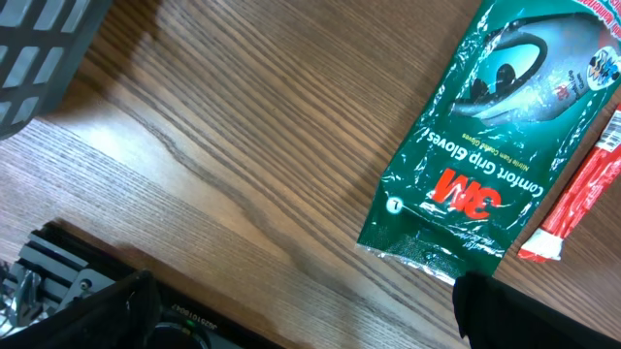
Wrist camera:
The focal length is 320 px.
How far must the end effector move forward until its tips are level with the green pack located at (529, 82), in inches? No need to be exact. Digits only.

7

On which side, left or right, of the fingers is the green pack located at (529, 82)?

right

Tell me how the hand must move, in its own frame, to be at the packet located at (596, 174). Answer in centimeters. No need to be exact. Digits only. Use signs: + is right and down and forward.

25, 5, 17

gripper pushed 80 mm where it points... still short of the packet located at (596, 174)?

Yep

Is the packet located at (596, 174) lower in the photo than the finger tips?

Nope

